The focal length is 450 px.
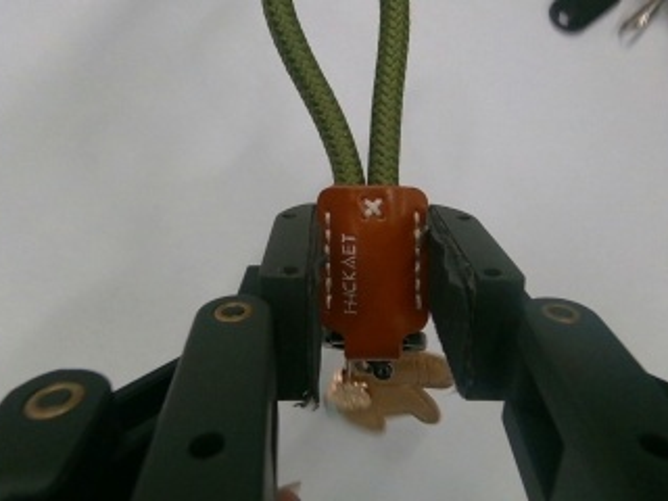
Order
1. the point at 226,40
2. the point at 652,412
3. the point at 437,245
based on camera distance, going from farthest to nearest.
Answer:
the point at 226,40 > the point at 437,245 > the point at 652,412

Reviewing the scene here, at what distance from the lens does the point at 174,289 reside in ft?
0.595

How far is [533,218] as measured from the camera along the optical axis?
0.204 meters

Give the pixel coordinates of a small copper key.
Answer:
(387,385)

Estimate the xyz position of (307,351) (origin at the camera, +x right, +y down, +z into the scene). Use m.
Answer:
(-0.005, 0.018, 0.079)

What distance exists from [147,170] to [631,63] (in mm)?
242

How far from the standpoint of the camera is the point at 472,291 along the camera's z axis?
7.7 centimetres

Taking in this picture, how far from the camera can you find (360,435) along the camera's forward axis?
0.583 ft

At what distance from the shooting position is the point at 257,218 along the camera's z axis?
7.50 inches

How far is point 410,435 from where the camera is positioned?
0.590ft

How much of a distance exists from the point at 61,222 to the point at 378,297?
14.8cm

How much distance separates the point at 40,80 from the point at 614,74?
0.269m

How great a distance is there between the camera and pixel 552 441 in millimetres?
67

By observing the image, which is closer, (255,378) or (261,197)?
(255,378)

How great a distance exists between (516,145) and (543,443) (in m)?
0.172

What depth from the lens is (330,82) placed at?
8.14 inches

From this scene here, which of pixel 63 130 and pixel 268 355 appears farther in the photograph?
pixel 63 130

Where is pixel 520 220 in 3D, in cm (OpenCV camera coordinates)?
(8.5, -1.4, 20.4)
